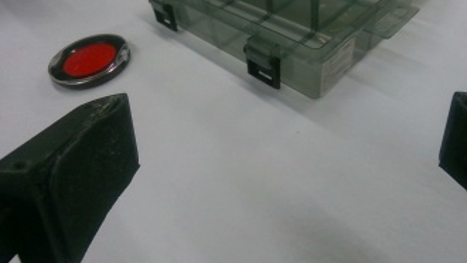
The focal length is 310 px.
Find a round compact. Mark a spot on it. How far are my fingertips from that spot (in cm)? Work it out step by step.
Where the fingertips would meet: pixel (289, 126), depth ≈ 11.2 cm
Round compact: pixel (88, 62), depth ≈ 23.7 cm
Ahead = object depth - fingertip depth = 23.7 - 11.2 = 12.5 cm
Right of the fingertips ≈ -14.6 cm
Down from the fingertips ≈ -4.2 cm
Total distance = sqrt(ahead^2 + right^2 + down^2) = sqrt(12.5^2 + (-14.6)^2 + (-4.2)^2) = 19.7 cm
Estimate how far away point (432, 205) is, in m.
0.142
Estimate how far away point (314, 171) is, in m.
0.162
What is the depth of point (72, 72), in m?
0.230
